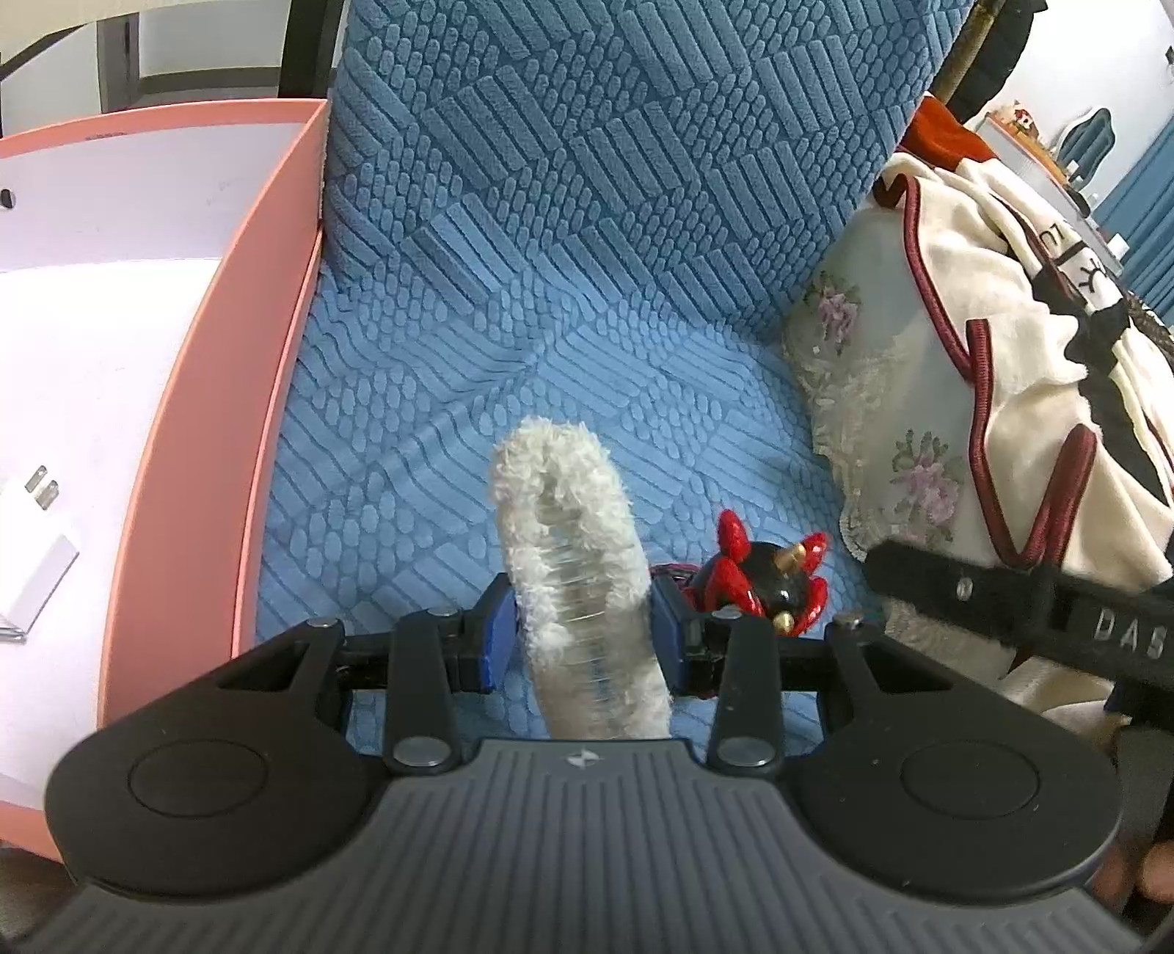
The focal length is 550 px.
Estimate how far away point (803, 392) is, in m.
0.407
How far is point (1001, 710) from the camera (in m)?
0.056
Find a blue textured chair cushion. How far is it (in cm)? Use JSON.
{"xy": [551, 243], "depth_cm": 34.0}
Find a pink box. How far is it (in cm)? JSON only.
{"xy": [221, 412], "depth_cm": 15.4}
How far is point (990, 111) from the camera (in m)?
1.469
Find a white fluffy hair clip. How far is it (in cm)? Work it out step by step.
Pixel: (573, 558)
Endpoints: (515, 595), (648, 566)
Size in the image = sqrt((648 - 515)**2 + (595 - 566)**2) = 136 px
Actual size ~ 3.3 cm
Distance from the camera = focal length * actual size / size in the image = 550 * 3.3 / 136 = 13.3 cm
